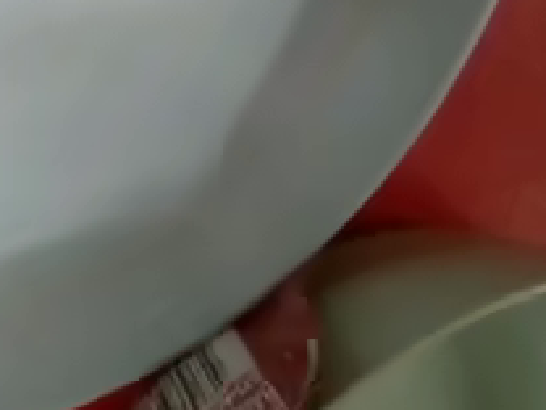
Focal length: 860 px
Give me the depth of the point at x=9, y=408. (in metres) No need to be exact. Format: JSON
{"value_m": 0.12}
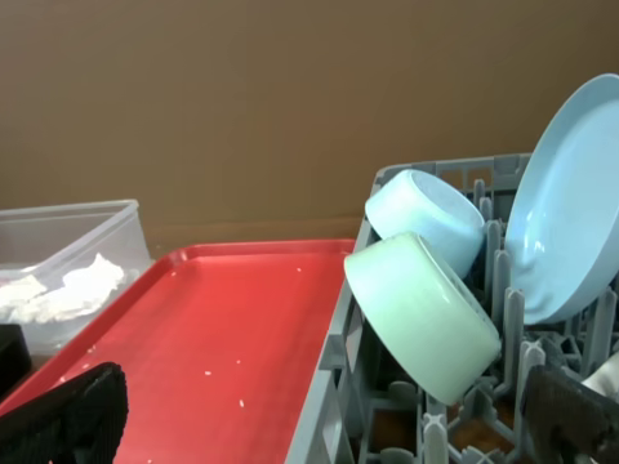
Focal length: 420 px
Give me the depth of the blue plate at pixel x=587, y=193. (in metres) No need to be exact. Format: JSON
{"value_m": 0.32}
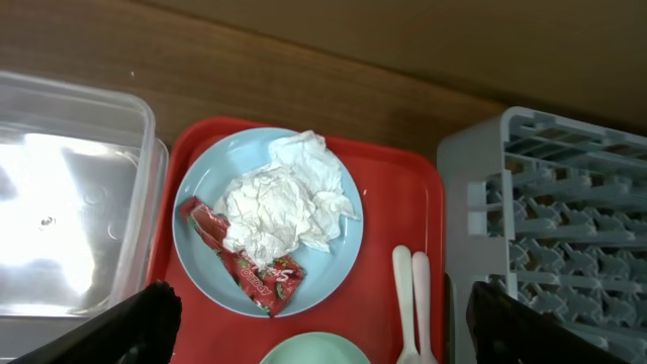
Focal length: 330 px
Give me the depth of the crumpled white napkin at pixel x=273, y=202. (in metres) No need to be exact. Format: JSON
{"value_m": 0.34}
